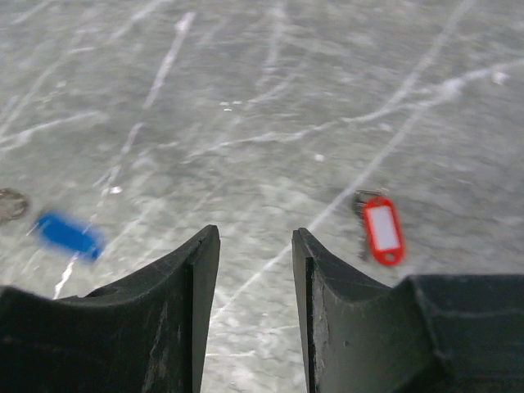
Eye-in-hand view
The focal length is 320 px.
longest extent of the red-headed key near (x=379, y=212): 4.9 centimetres
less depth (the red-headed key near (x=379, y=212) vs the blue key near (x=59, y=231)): The red-headed key
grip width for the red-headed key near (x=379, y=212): 2.3 centimetres
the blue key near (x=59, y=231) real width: 2.7 centimetres
